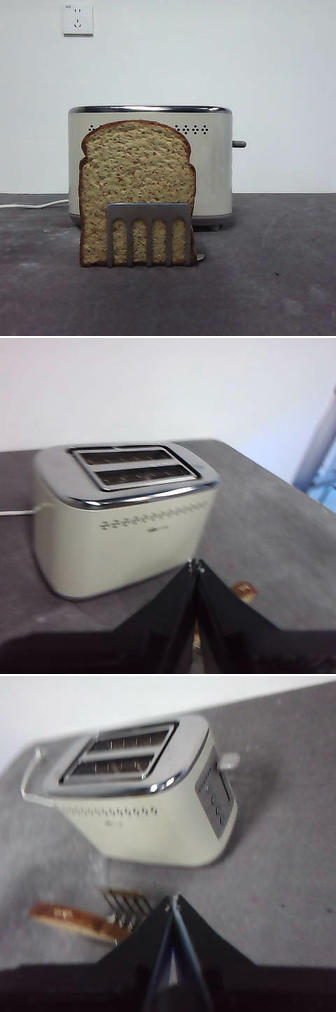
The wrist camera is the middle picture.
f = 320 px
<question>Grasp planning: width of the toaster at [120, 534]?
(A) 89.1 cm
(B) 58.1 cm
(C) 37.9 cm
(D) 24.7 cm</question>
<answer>D</answer>
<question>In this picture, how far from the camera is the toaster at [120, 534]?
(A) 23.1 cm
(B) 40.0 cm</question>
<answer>B</answer>
